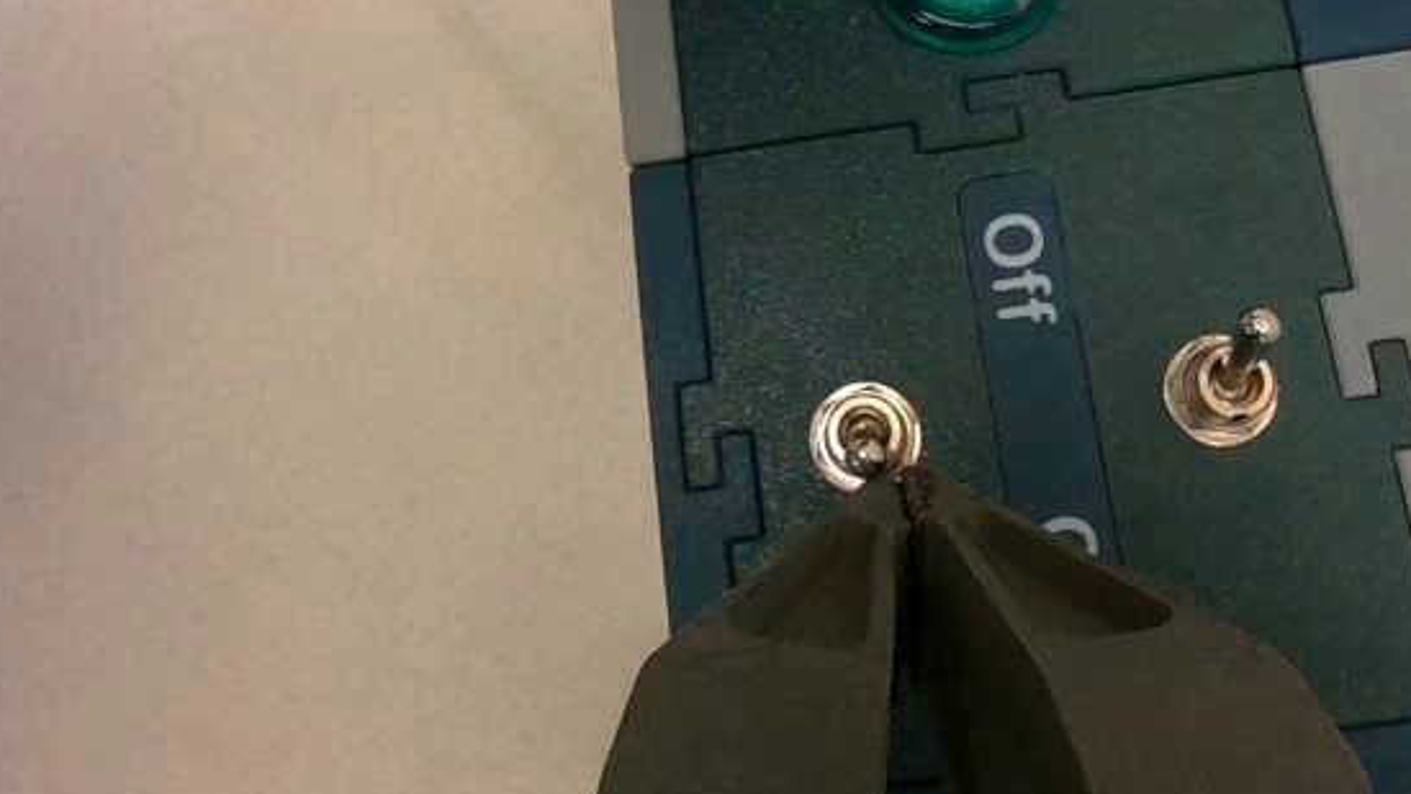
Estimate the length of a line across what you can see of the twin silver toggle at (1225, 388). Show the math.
Real span ≈ 1.7 cm
Edge pixels: (1169, 417), (1272, 365)
Span in the image = sqrt((1272 - 1169)^2 + (417 - 365)^2) = 115 px
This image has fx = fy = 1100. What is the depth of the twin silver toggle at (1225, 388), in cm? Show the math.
Distance from the camera = focal length * real span / span in the image = 1100 * 1.7 / 115 = 16.3 cm
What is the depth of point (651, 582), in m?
0.253
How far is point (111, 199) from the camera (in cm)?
28.7
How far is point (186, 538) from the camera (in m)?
0.264
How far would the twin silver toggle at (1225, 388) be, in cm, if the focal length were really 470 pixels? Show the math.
Distance from the camera = focal length * real span / span in the image = 470 * 1.7 / 115 = 6.9 cm
